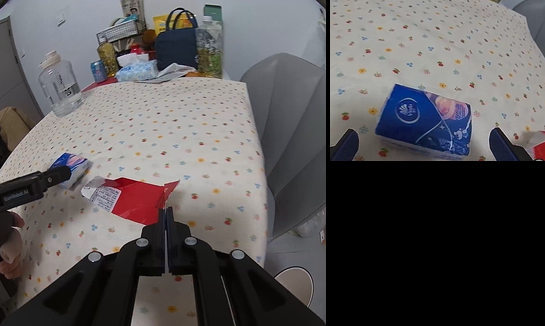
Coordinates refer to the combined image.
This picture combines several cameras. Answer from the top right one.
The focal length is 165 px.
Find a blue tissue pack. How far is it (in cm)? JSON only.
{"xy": [424, 124], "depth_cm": 12.4}
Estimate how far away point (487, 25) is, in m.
0.32
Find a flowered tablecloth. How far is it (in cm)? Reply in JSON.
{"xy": [396, 41], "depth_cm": 21.3}
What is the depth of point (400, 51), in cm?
20.2
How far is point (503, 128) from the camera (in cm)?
16.1
